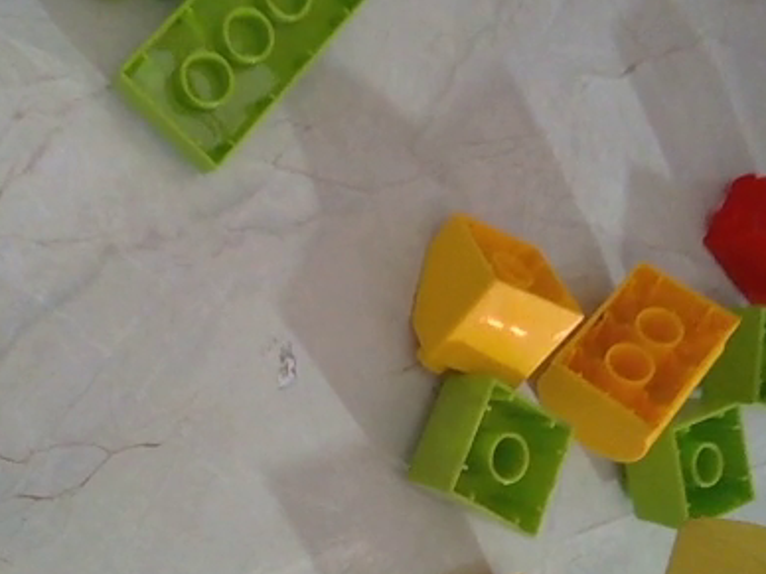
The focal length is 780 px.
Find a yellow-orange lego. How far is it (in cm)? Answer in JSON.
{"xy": [618, 381], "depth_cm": 21.2}
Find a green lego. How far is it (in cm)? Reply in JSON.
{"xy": [253, 26], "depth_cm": 18.8}
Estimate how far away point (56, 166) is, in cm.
17.7
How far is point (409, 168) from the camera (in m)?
0.218
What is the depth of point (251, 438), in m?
0.193
